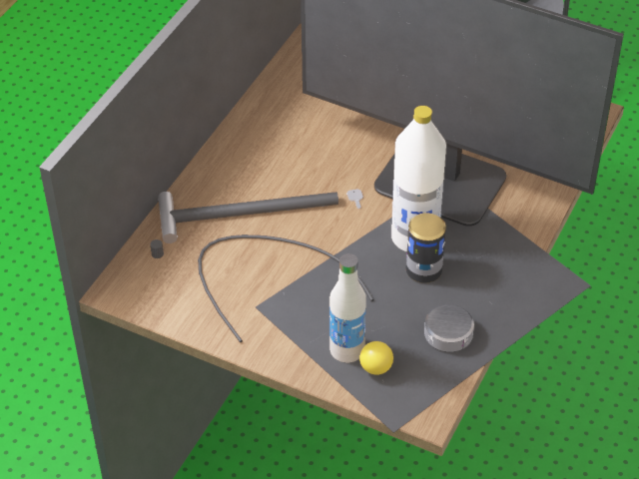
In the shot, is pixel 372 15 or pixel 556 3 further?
pixel 556 3

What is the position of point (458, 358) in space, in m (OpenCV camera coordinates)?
(0.241, 0.206, 2.560)

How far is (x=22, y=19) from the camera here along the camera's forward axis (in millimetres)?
4527

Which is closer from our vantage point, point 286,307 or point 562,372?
point 286,307

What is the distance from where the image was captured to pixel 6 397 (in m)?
3.56

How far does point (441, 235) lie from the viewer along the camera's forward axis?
2.60 metres

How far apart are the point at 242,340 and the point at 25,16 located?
2264mm

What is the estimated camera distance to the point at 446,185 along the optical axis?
9.293 ft

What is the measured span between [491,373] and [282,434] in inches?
21.12

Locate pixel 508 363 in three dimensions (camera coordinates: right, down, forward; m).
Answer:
(0.462, 0.304, 3.619)

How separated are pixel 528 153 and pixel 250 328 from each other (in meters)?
0.59

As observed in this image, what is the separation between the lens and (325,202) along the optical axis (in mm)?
2794

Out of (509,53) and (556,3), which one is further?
(556,3)

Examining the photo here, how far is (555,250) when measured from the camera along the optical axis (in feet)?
12.70

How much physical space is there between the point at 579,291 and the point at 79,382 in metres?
1.42

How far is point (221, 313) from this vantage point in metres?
2.62

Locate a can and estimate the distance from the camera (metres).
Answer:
[448,327], 2.562 metres

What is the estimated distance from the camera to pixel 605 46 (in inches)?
95.76
